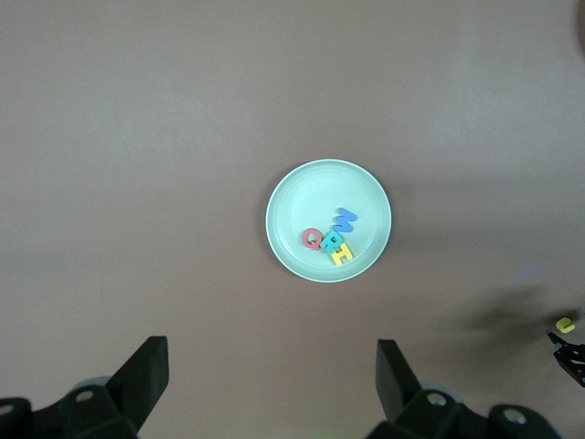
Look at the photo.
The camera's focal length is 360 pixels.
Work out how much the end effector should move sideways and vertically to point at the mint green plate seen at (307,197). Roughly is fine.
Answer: Right 29 millimetres, up 68 millimetres.
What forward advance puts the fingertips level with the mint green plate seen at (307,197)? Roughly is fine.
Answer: 420 millimetres.
